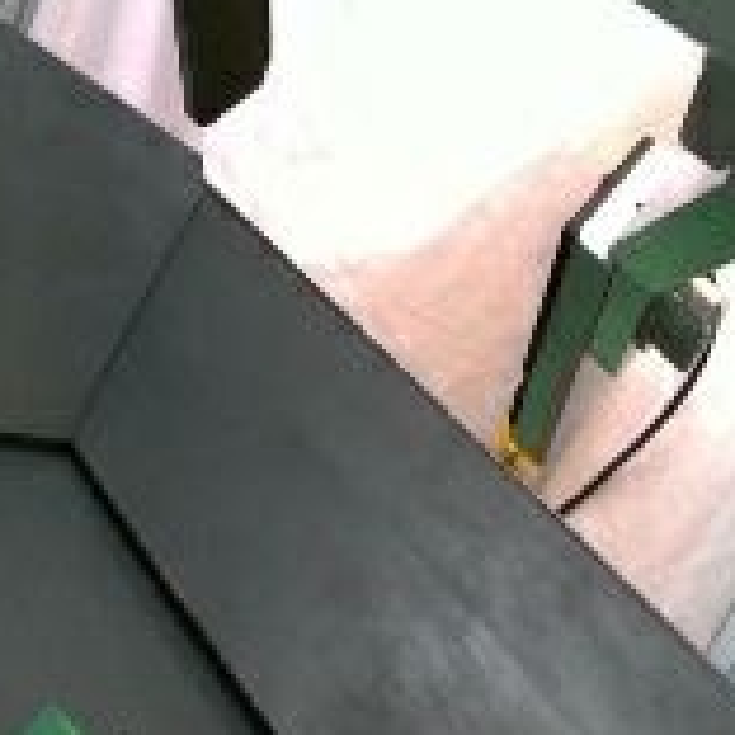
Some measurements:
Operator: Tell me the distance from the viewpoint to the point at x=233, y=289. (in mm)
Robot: In camera coordinates, the point at x=233, y=289 has a depth of 561 mm.
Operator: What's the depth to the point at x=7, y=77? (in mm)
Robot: The camera is separated from the point at x=7, y=77 by 462 mm.
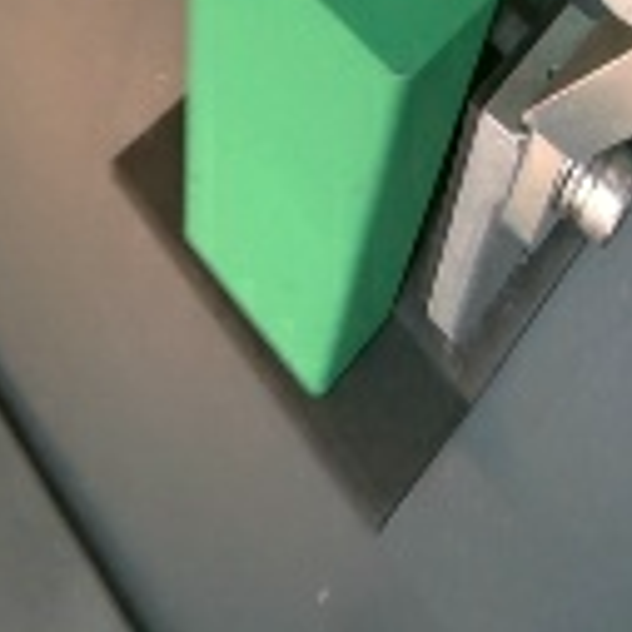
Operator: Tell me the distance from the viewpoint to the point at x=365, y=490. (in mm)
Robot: In camera coordinates, the point at x=365, y=490 has a depth of 222 mm.
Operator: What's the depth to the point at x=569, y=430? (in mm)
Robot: The camera is separated from the point at x=569, y=430 by 231 mm.
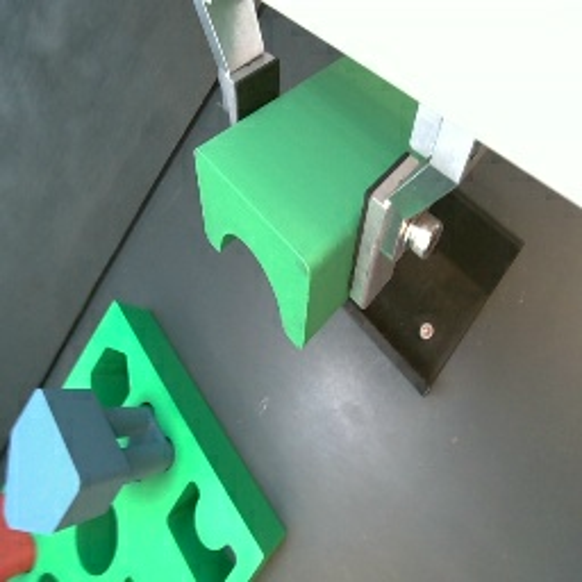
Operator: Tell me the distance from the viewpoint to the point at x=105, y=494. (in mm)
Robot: In camera coordinates, the point at x=105, y=494 has a depth of 235 mm.
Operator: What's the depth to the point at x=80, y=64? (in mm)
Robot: The camera is separated from the point at x=80, y=64 by 362 mm.
